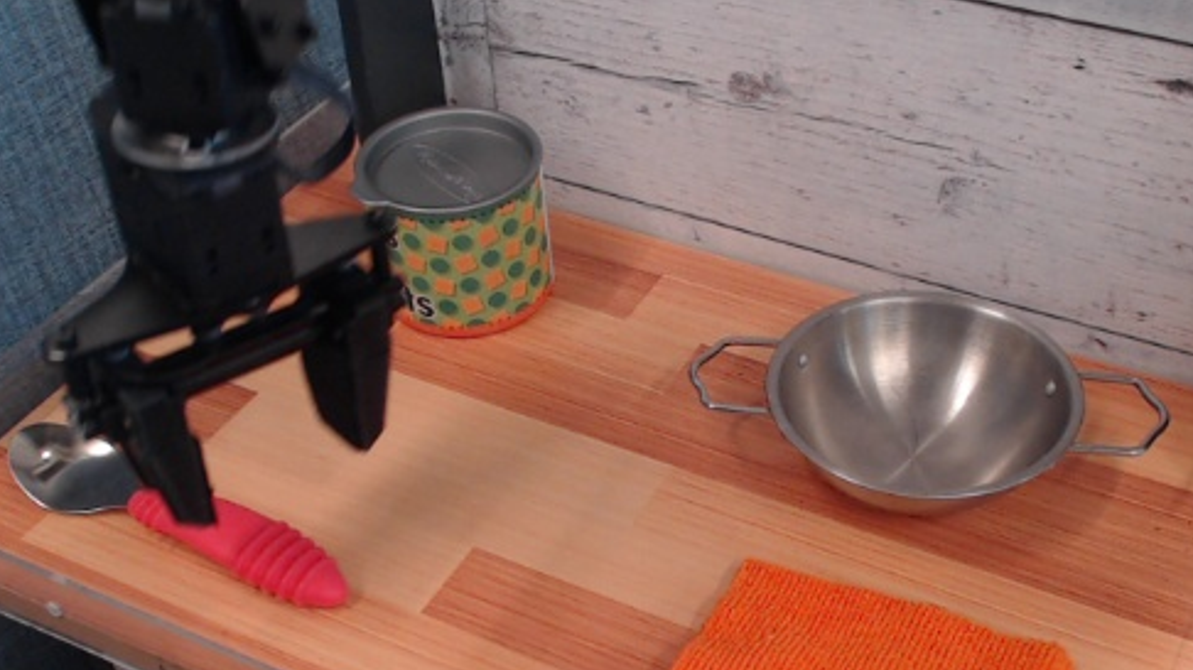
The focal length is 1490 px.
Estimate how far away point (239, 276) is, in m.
0.39
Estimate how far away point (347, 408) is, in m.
0.44
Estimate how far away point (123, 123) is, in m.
0.36
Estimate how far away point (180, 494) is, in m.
0.41
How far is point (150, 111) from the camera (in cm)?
35.6
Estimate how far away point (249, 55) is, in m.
0.36
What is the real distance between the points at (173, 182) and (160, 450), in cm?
7.3
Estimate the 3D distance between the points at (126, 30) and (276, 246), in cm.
6.6
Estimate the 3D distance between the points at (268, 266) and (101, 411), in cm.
5.7
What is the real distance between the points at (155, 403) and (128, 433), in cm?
1.4
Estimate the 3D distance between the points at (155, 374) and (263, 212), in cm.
5.3
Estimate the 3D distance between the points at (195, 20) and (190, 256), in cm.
6.1
